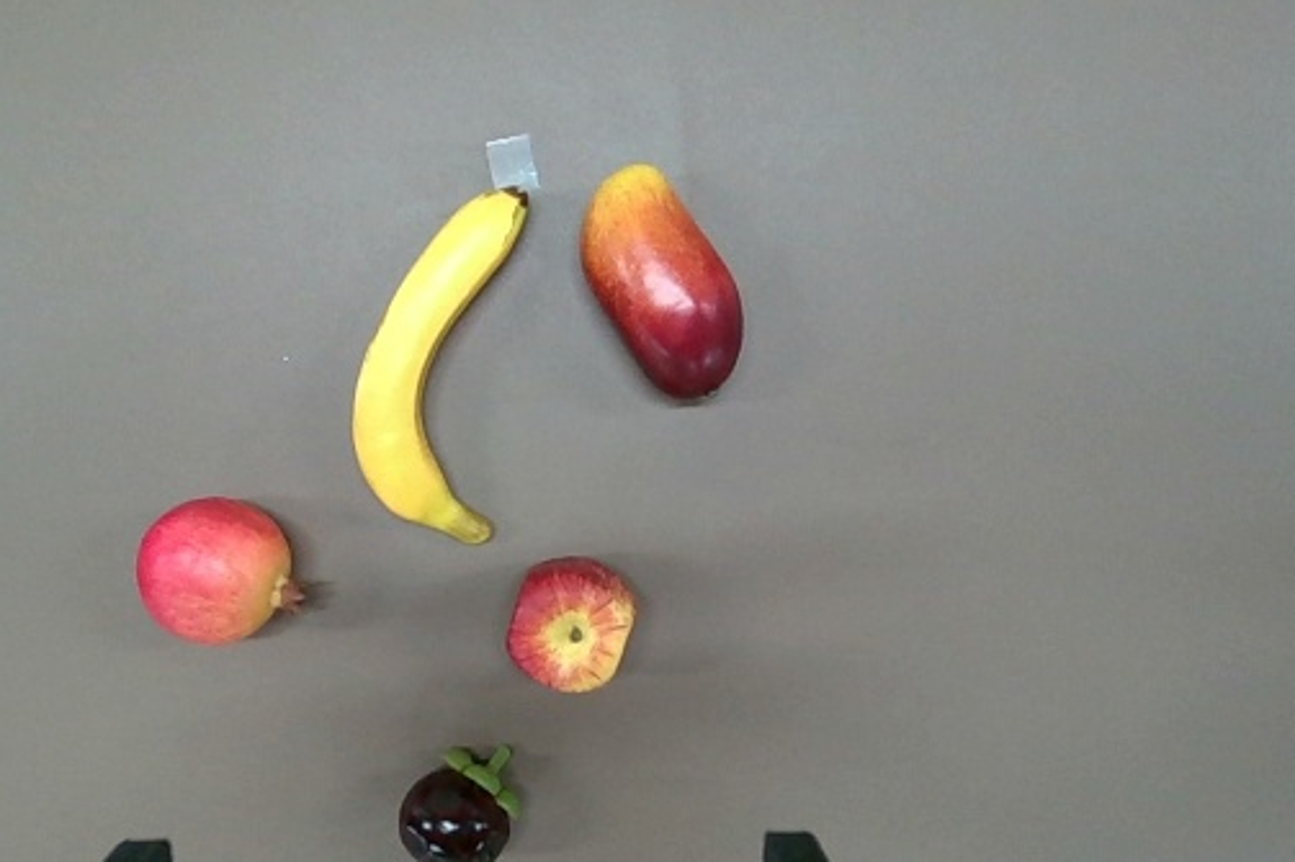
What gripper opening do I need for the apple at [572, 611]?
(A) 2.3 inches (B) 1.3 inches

(A) 2.3 inches

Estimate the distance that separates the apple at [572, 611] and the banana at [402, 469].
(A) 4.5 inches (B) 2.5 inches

(A) 4.5 inches

